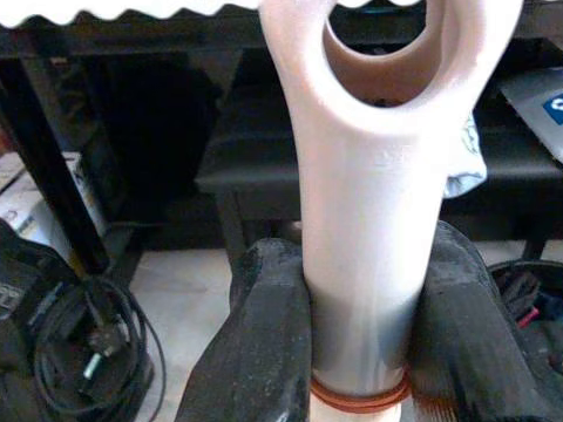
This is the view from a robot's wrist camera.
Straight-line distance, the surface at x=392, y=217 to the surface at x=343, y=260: 1 cm.
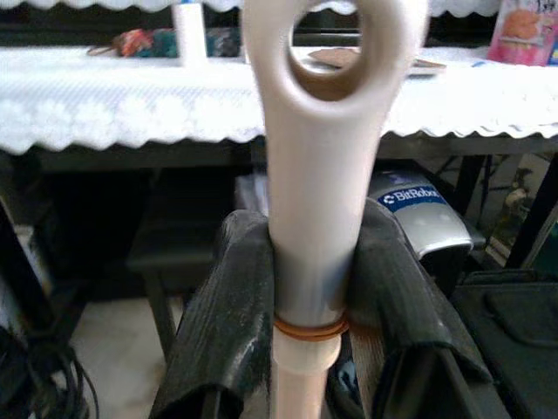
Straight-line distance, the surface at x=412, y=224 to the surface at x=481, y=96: 27 cm.
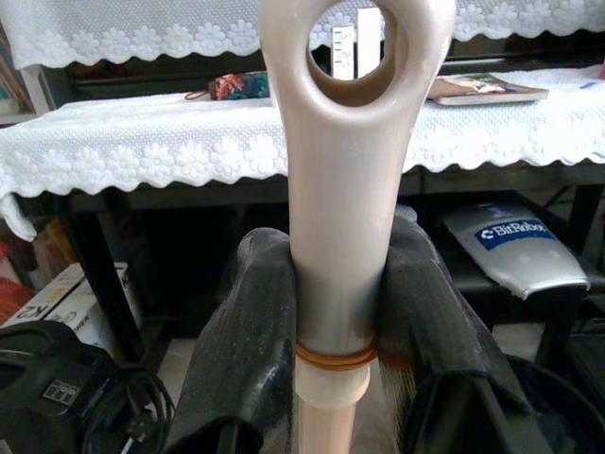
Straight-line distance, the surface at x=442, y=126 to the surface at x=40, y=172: 70 cm.
